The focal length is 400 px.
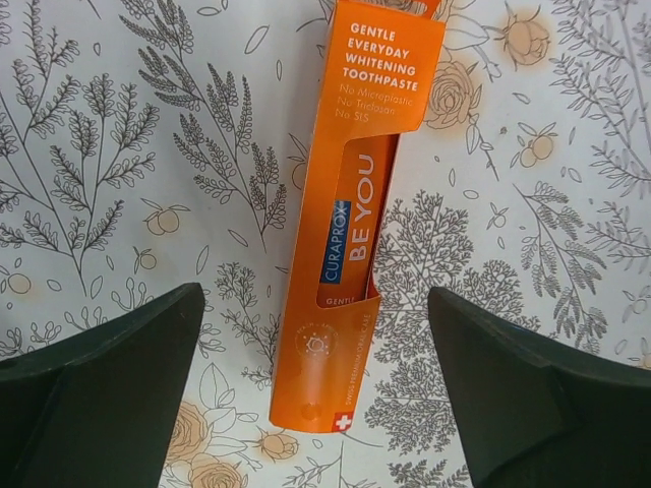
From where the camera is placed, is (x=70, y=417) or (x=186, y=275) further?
(x=186, y=275)

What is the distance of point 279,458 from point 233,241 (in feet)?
0.393

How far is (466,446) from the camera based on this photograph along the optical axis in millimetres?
112

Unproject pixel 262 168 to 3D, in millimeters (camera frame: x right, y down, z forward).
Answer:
(-23, -33, 165)

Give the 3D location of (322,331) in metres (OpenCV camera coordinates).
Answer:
(0.002, 0.032, 0.150)

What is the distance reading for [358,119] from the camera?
0.433ft

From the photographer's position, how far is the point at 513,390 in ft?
0.278

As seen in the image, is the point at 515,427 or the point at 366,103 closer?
the point at 515,427

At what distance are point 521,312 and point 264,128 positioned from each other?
152 millimetres

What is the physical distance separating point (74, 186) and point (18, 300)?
0.058 meters

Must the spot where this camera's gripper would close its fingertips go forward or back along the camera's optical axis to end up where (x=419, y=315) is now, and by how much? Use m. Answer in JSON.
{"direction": "forward", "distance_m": 0.043}

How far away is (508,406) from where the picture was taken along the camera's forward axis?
0.087m

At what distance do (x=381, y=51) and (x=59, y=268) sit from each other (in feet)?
0.506

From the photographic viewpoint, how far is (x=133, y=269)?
0.171 m

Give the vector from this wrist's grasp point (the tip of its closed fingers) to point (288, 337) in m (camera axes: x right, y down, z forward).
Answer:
(-0.010, 0.016, 0.002)

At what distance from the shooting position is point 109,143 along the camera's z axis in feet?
0.512

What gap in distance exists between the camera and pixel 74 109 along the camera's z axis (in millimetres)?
151

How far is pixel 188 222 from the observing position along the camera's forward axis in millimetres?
168

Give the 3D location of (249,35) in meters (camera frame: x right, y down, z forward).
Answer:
(-0.026, -0.081, 0.150)

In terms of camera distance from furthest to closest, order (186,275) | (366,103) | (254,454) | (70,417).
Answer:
(254,454)
(186,275)
(366,103)
(70,417)

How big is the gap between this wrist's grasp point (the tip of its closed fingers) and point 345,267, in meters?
0.016

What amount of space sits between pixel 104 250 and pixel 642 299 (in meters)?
0.263

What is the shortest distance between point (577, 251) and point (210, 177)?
0.175 m

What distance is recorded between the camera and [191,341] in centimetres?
13.8

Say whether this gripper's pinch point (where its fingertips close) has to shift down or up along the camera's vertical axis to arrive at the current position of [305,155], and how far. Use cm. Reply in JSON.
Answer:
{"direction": "up", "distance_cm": 5.6}

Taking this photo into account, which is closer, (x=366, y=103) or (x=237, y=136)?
(x=366, y=103)

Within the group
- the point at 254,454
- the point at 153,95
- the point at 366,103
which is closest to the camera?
the point at 366,103
